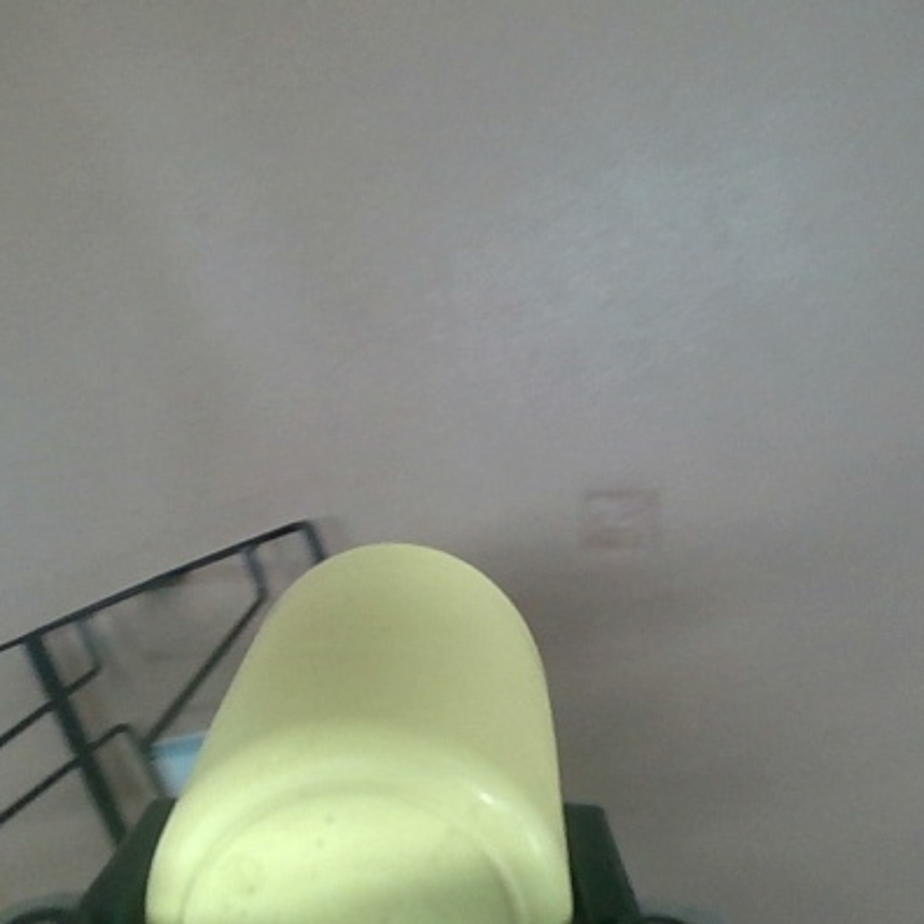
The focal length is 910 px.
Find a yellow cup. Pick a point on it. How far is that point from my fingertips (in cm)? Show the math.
Where the fingertips would meet: pixel (382, 845), depth ≈ 16.4 cm
Yellow cup: pixel (360, 885), depth ≈ 12.2 cm
Ahead = object depth − fingertip depth = 12.2 − 16.4 = -4.2 cm
Right of the fingertips ≈ 0.0 cm
Down from the fingertips ≈ -1.0 cm
Total distance = √(ahead² + right² + down²) = √((-4.2)² + 0.0² + (-1.0)²) = 4.3 cm
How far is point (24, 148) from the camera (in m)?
0.36
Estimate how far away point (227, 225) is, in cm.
35.5
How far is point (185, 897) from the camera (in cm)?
12.2
